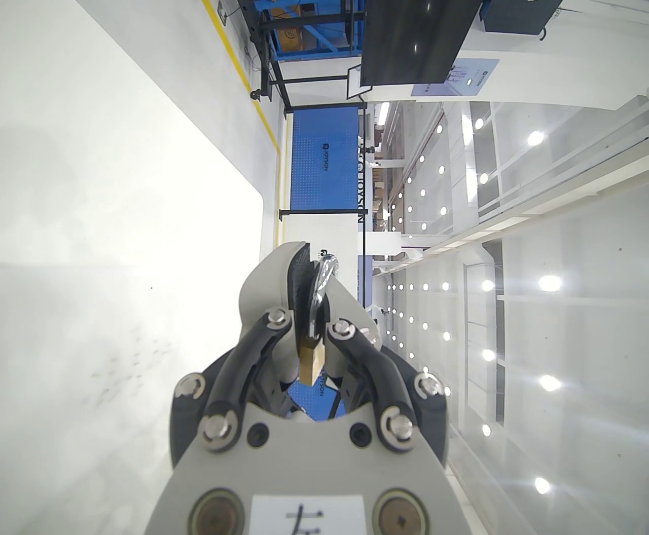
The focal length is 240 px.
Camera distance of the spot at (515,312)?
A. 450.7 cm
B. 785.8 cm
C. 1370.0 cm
A. 450.7 cm
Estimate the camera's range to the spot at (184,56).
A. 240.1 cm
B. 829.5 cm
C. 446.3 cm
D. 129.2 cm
D. 129.2 cm
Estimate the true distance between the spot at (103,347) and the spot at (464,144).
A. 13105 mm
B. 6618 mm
B. 6618 mm
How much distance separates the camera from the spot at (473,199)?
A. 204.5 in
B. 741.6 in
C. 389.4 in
A. 204.5 in
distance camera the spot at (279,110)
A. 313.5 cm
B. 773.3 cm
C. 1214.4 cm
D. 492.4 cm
A. 313.5 cm
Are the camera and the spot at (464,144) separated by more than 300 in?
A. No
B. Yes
A. No
